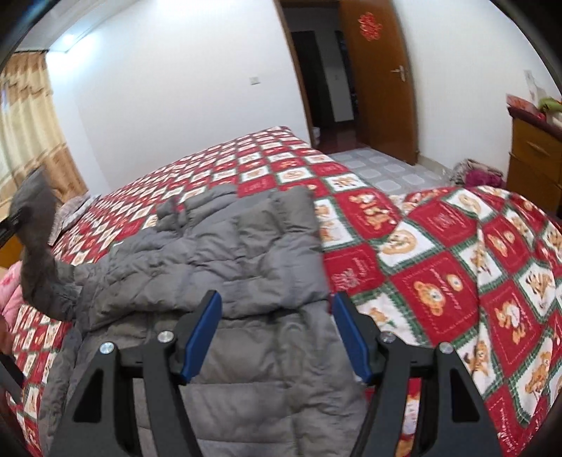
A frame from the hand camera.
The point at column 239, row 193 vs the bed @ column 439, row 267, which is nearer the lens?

The bed @ column 439, row 267.

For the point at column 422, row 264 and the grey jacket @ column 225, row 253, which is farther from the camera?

The grey jacket @ column 225, row 253.

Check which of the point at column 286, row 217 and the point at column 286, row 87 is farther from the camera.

The point at column 286, row 87.

